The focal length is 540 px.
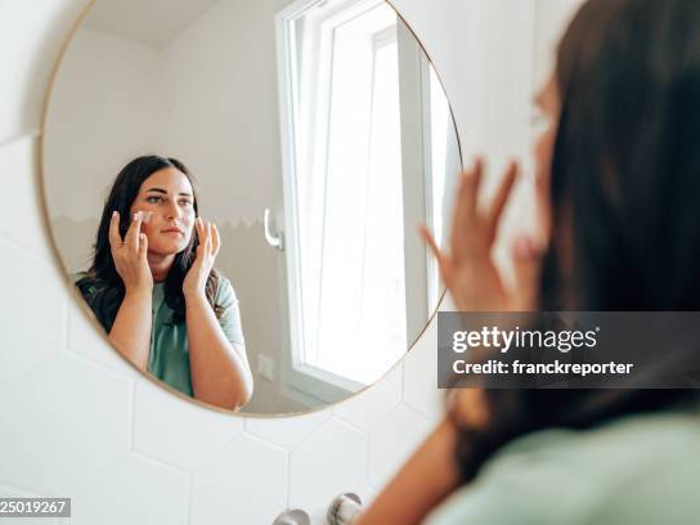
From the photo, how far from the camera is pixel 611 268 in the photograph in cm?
71

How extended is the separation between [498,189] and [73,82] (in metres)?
0.75

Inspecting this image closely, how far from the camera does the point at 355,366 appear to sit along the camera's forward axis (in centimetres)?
87

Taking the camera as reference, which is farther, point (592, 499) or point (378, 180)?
point (378, 180)

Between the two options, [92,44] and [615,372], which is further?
[615,372]

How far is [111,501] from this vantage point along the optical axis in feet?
2.20

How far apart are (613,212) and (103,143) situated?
636mm

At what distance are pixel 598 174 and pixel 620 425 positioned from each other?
0.32 meters

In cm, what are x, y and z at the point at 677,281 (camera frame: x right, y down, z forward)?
(41, 2, 66)

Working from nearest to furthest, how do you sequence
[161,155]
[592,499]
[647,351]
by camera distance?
[592,499] < [161,155] < [647,351]

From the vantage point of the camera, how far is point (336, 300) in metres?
0.85

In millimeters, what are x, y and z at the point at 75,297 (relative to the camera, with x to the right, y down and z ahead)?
(-317, 41, 633)

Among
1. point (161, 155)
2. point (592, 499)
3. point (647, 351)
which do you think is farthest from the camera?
point (647, 351)

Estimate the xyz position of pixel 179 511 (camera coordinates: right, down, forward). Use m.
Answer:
(-0.22, 0.33, 0.72)

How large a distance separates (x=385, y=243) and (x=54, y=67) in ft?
1.70

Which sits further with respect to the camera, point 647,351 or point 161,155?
point 647,351

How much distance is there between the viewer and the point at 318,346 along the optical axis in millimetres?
822

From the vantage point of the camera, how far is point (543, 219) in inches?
31.6

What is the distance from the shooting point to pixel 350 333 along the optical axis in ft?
2.84

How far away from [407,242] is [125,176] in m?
0.46

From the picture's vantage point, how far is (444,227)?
939 mm

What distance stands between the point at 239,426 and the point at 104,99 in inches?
18.0

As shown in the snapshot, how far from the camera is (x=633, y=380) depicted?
742 millimetres
